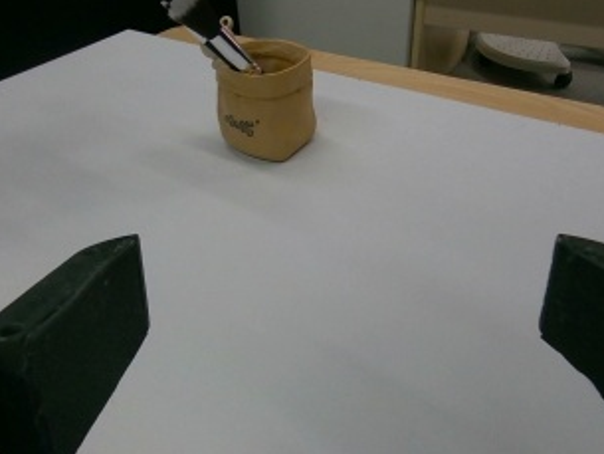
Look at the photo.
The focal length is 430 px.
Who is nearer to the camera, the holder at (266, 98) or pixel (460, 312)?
Pixel (460, 312) is closer to the camera.
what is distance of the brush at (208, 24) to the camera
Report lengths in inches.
Depth: 11.7 inches.
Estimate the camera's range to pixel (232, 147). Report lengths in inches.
Close to 14.9 inches.
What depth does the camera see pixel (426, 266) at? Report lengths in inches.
Roughly 10.5 inches.
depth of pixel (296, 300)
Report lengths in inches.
It's 10.0 inches away.
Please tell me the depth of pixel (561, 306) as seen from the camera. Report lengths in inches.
About 3.2 inches from the camera.
